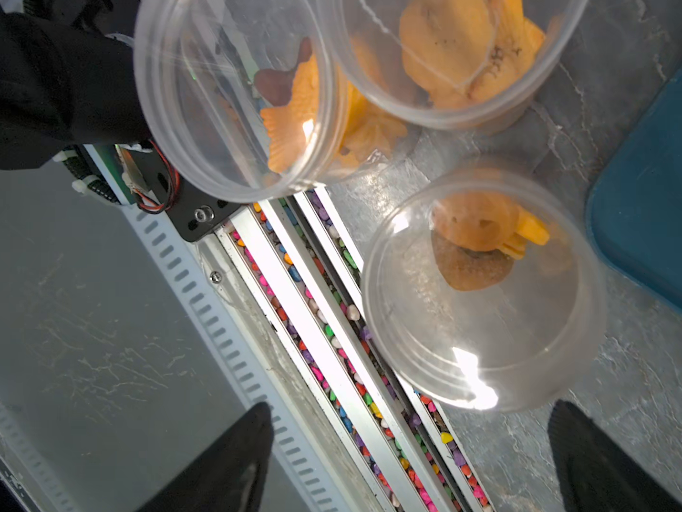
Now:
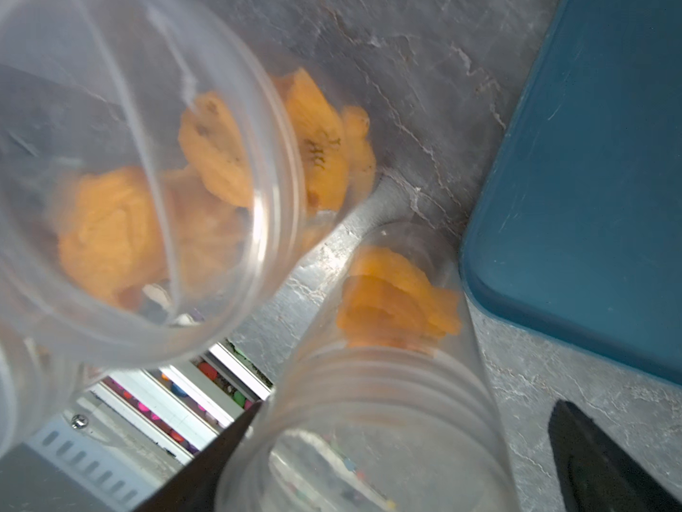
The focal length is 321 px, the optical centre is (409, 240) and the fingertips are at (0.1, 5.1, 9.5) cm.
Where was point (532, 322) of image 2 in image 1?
[645, 280]
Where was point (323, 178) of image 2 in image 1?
[490, 84]
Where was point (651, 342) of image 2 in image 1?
out of view
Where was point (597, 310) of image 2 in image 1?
out of view
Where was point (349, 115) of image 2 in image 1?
[534, 28]
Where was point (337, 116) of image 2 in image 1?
[526, 25]
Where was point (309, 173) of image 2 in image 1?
[481, 77]
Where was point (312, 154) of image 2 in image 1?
[492, 60]
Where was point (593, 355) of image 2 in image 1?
out of view
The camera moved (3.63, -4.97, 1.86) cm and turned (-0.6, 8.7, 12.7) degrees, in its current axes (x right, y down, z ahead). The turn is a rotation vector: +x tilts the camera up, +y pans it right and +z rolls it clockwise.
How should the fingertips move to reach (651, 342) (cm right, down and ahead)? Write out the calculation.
Same point in image 1: out of view, so can't triangulate
Depth ≈ 19.0 cm
Right of the camera ≈ 14.3 cm
Down from the camera ≈ 5.6 cm
Offset = (right, down, depth) - fingertips = (14.3, 5.6, 19.0) - (0.1, 5.1, 9.5) = (14.2, 0.5, 9.5) cm
Between the fingers? no
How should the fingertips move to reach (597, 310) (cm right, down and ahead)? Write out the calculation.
Same point in image 1: out of view, so can't triangulate
Depth ≈ 18.4 cm
Right of the camera ≈ 10.8 cm
Down from the camera ≈ 3.7 cm
Offset = (right, down, depth) - fingertips = (10.8, 3.7, 18.4) - (0.1, 5.1, 9.5) = (10.7, -1.4, 8.9) cm
Between the fingers? no
